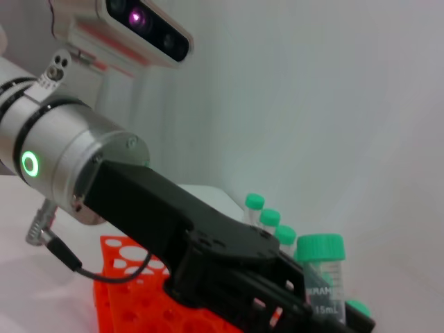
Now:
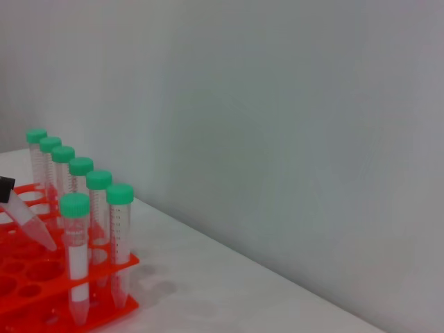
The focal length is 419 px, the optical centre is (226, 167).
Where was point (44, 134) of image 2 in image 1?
[262, 203]
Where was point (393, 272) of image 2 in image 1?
out of view
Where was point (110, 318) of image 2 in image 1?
out of view
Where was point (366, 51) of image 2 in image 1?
out of view
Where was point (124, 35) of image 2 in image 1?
[351, 121]
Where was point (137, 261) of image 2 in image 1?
out of view
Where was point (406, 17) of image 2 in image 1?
out of view
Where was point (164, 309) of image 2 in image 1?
out of view
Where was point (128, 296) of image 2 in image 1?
out of view
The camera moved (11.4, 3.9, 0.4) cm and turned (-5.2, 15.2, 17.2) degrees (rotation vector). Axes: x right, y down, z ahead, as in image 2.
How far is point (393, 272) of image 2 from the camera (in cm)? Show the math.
Match in image 1: out of view, so can't triangulate
Depth ≈ 38.3 cm
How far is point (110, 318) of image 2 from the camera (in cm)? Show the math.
Match in image 1: out of view, so can't triangulate
Depth ≈ 37.1 cm
